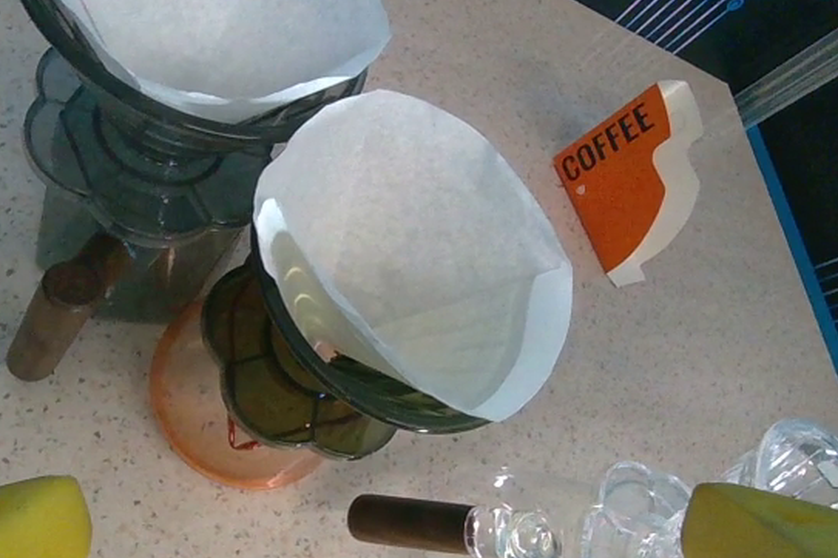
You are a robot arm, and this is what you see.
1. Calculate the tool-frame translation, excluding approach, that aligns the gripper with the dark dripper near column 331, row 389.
14 mm left, then 21 mm down.
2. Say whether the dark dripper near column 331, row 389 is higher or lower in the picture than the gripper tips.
Higher.
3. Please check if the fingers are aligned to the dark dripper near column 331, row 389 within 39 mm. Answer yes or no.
Yes.
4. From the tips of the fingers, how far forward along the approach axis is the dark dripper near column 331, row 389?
61 mm.
